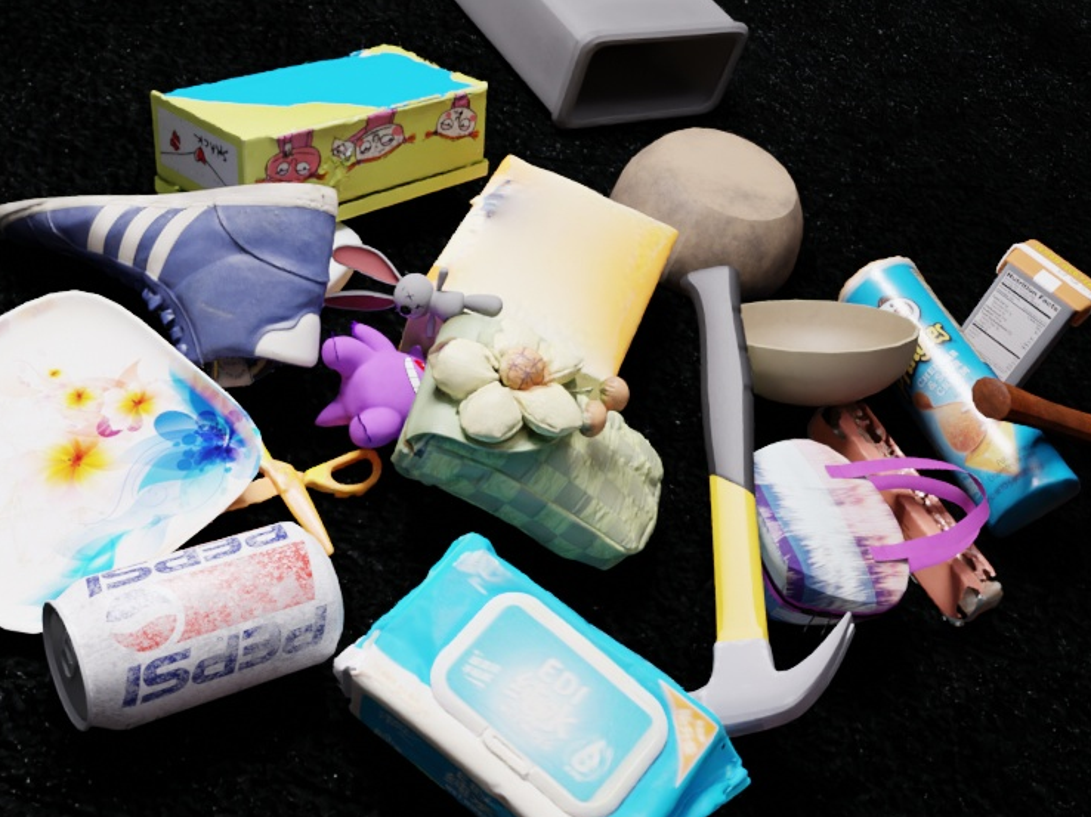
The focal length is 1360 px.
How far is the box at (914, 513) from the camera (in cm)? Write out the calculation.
Opposite edges: (829, 407), (984, 613)
Real size ≈ 18.1 cm
Apparent size = √((984 − 829)² + (613 − 407)²) = 258 px
Distance from the camera = focal length × real size ÷ apparent size = 1360 × 18.1 ÷ 258 = 95.4 cm
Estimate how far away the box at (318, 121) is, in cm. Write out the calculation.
Opposite edges: (155, 178), (485, 110)
Real size ≈ 24.4 cm
Apparent size = √((485 − 155)² + (178 − 110)²) = 337 px
Distance from the camera = focal length × real size ÷ apparent size = 1360 × 24.4 ÷ 337 = 98.5 cm
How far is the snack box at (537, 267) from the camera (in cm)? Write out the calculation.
Opposite edges: (460, 223), (646, 309)
Real size ≈ 14.6 cm
Apparent size = √((646 − 460)² + (309 − 223)²) = 205 px
Distance from the camera = focal length × real size ÷ apparent size = 1360 × 14.6 ÷ 205 = 96.9 cm
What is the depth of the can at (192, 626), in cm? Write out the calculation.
Opposite edges: (49, 669), (338, 580)
Real size ≈ 15.6 cm
Apparent size = √((338 − 49)² + (669 − 580)²) = 302 px
Distance from the camera = focal length × real size ÷ apparent size = 1360 × 15.6 ÷ 302 = 70.3 cm
